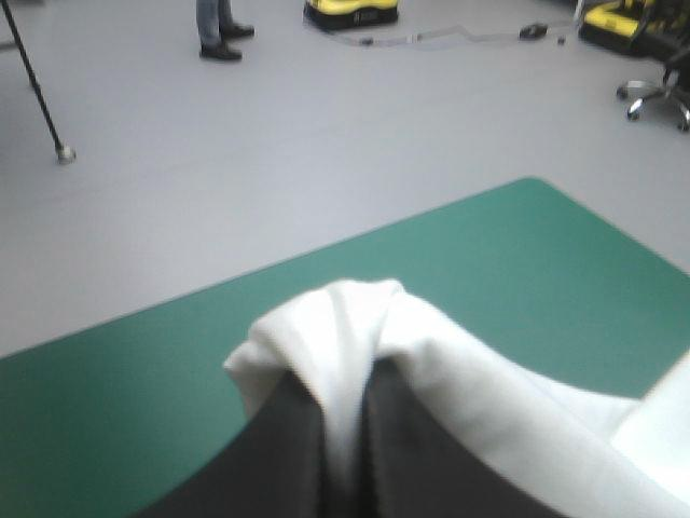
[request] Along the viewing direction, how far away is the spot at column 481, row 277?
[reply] 32.4 in.
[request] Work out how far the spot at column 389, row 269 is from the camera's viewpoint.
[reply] 32.9 in.
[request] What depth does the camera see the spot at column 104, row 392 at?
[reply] 26.0 in.
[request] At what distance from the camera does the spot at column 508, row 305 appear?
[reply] 30.6 in.
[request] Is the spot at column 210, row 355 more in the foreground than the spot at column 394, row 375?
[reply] No.
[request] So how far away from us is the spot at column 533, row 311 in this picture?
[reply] 30.3 in.
